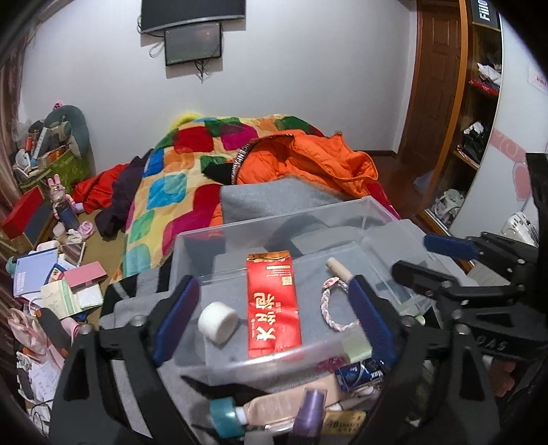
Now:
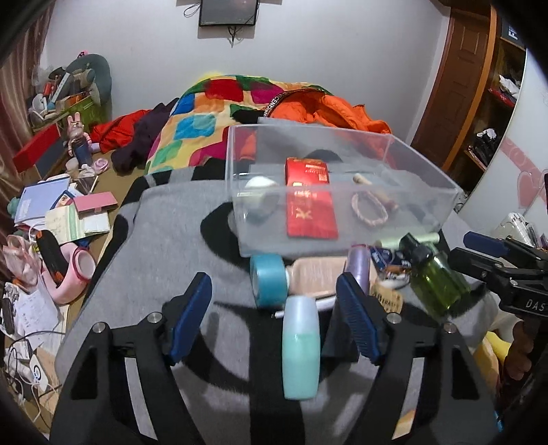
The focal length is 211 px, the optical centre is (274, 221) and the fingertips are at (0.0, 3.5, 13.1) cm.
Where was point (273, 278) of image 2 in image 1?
[227, 424]
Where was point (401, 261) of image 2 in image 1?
[371, 374]
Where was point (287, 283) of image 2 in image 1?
[242, 423]
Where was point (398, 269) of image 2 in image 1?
[364, 387]
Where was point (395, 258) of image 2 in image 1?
[362, 375]
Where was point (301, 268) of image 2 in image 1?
[258, 405]
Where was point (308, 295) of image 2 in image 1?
[268, 423]
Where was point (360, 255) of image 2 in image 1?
[314, 400]
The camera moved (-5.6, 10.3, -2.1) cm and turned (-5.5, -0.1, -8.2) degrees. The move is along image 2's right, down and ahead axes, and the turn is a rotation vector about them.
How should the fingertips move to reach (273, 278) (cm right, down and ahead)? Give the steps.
Match in image 1: (227, 424)
Lens distortion: too large to triangulate
Depth ≈ 13.3 cm
Right of the camera = (x − centre x) × depth / focal length = (273 − 274) × 13.3 / 211 = -0.1 cm
Down from the camera = (y − centre y) × depth / focal length = (278 − 221) × 13.3 / 211 = 3.6 cm
From the fingertips = (right, down, depth) − fingertips = (-0.1, 3.6, 13.3) − (0.0, 3.5, 13.1) = (-0.1, 0.1, 0.2) cm
Between the fingers? yes
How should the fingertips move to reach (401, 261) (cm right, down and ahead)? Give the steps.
Match in image 1: (371, 374)
Lens distortion: too large to triangulate
Depth ≈ 18.1 cm
Right of the camera ≈ 12.8 cm
Down from the camera ≈ 4.1 cm
From the fingertips = (right, down, depth) − fingertips = (12.8, 4.1, 18.1) − (0.0, 3.5, 13.1) = (12.8, 0.6, 5.0) cm
Between the fingers? no
